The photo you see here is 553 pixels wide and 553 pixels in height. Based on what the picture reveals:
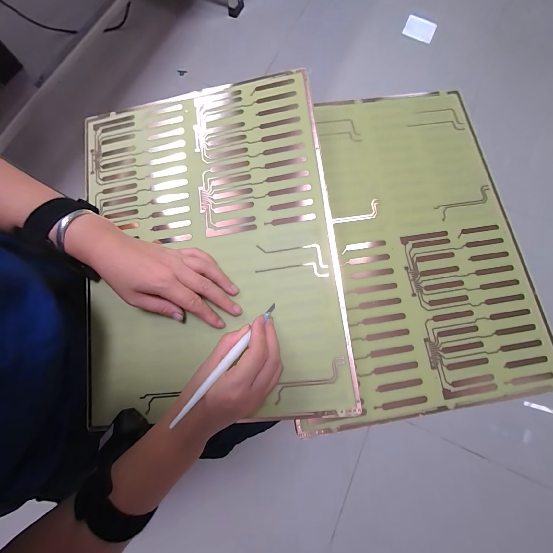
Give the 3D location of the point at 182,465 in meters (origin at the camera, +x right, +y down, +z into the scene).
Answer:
(-0.091, 0.183, 0.238)

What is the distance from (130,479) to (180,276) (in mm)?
192

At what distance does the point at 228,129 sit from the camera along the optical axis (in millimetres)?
336

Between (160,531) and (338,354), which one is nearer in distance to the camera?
(338,354)

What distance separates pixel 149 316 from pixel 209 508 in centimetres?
153.7

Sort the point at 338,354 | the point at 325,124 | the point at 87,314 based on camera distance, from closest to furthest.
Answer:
the point at 338,354 → the point at 87,314 → the point at 325,124

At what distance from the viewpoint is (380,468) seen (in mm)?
1617

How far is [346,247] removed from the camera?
31.9cm

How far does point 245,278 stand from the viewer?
0.990 ft

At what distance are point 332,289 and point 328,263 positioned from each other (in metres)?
0.03

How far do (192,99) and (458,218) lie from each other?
401 millimetres

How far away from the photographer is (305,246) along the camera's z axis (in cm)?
29.7

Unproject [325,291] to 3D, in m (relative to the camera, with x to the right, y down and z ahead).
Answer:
(0.057, 0.018, 0.288)

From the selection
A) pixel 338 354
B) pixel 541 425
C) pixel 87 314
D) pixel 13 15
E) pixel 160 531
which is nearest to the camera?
pixel 338 354

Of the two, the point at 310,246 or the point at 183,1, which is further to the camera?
the point at 183,1

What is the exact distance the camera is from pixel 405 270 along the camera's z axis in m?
0.31

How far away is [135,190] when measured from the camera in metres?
0.34

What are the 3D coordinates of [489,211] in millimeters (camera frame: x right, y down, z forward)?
(292, -89, 338)

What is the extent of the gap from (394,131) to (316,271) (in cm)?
25.1

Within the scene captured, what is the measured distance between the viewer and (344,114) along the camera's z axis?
367 millimetres

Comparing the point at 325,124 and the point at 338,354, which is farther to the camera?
the point at 325,124

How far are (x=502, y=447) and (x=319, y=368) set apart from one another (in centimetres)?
201.6

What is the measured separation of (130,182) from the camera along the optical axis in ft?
1.13
